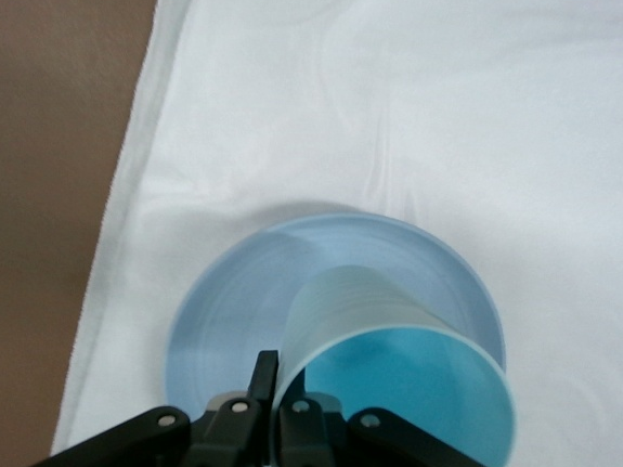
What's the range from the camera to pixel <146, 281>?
241 mm, roughly.

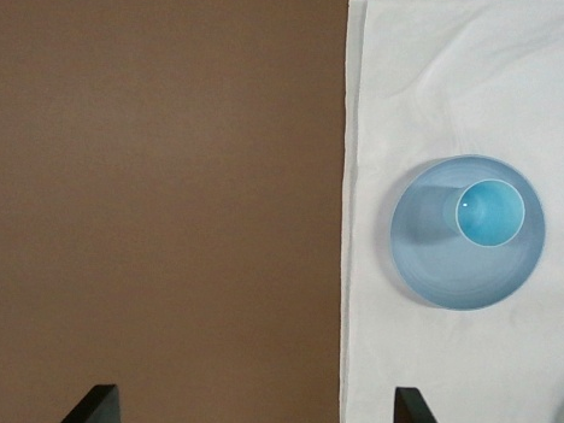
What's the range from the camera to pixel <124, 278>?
624 mm, roughly.

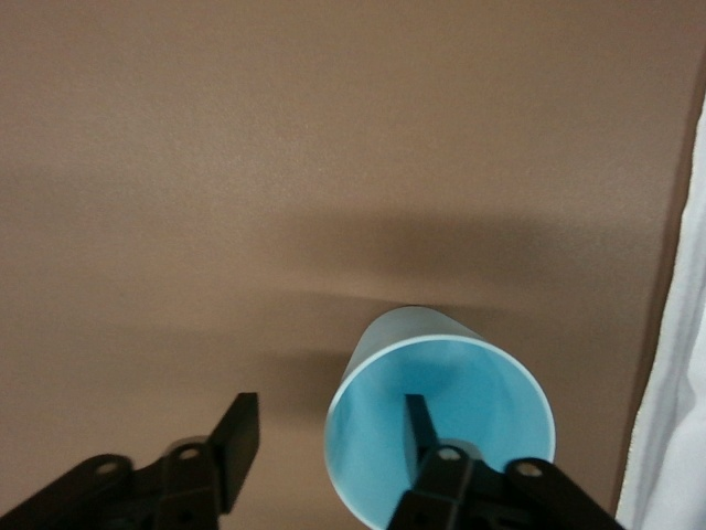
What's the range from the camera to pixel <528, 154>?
207 mm, roughly.

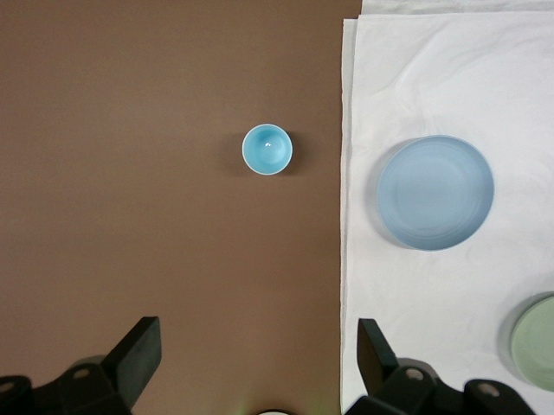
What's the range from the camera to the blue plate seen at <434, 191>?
583 mm, roughly.

